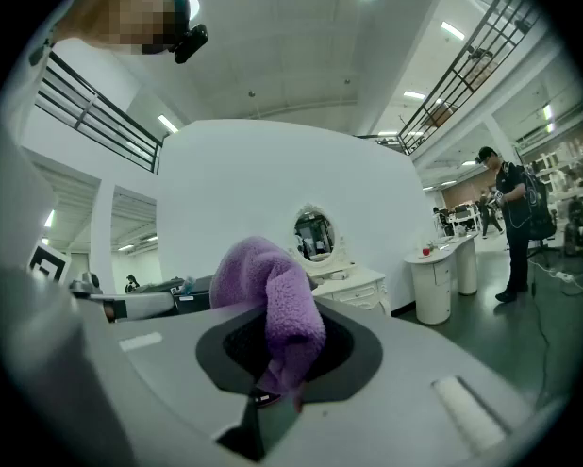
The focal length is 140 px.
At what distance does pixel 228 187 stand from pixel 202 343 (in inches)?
74.41

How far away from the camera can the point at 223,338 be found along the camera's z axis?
0.173 feet

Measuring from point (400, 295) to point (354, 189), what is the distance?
4.777 feet

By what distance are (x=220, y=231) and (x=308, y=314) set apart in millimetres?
1763

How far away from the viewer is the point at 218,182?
1.677 m

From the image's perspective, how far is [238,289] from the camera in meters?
0.113

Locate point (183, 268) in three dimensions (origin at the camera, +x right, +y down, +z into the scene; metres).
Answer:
(-1.393, 0.461, 1.573)

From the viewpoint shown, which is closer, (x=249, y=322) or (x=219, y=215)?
(x=249, y=322)

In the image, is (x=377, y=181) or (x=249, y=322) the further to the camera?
(x=377, y=181)

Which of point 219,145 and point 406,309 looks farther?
point 219,145

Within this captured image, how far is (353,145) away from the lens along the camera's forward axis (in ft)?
5.463

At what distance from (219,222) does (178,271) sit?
88.1 cm

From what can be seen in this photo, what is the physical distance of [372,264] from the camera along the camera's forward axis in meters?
1.499

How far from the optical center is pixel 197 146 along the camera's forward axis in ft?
5.780

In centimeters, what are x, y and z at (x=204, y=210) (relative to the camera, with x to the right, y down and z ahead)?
(-111.2, -28.1, 164.4)

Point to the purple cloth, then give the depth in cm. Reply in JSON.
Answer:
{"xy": [272, 302], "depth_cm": 8.2}

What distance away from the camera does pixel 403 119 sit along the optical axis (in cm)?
308.6

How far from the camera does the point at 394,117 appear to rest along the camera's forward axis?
327.8 cm
